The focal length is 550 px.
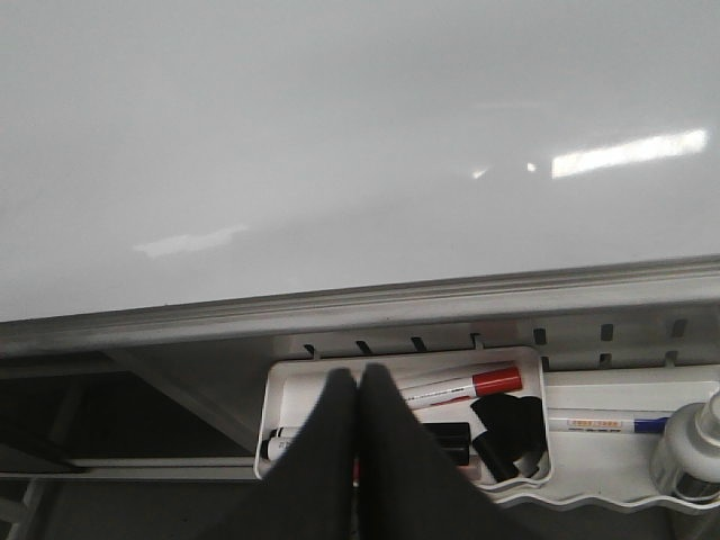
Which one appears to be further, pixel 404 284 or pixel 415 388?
pixel 415 388

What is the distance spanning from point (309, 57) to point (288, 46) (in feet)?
0.035

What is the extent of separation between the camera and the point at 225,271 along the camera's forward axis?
27.0cm

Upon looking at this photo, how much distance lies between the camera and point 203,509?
1147mm

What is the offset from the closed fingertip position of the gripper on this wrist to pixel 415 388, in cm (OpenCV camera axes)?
(3.5, 5.9, 26.7)

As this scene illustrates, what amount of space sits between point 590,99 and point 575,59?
16 mm

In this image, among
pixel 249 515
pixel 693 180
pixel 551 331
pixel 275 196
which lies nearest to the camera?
pixel 249 515

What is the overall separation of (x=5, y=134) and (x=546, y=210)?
0.887ft

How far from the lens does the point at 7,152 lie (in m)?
0.289

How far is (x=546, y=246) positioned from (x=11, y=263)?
0.918 feet

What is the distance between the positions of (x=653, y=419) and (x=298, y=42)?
1.027 feet

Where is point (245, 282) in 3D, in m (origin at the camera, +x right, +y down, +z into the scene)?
(-0.058, 0.012, 0.268)

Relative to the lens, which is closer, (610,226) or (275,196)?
(610,226)

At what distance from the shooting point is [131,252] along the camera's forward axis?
28.3 centimetres

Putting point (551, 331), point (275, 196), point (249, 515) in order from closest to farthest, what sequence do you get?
point (249, 515), point (275, 196), point (551, 331)

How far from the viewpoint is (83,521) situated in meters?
1.208

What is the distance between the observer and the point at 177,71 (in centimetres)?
25.3

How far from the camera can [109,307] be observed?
29.3cm

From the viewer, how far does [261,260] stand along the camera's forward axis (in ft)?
0.864

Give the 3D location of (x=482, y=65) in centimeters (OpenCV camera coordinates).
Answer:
(4.6, -7.6, 21.8)

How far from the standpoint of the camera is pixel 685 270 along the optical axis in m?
0.211

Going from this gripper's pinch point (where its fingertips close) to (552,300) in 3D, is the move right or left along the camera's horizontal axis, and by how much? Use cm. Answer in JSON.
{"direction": "right", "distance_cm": 7.7}

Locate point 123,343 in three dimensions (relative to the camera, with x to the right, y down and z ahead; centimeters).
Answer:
(-12.6, 4.5, 29.0)

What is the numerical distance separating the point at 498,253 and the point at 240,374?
275mm

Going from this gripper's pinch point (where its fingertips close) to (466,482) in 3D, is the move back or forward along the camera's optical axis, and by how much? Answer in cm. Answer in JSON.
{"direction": "back", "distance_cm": 4.3}

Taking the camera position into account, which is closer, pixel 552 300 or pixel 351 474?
pixel 351 474

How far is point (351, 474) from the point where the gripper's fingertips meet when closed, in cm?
4.1
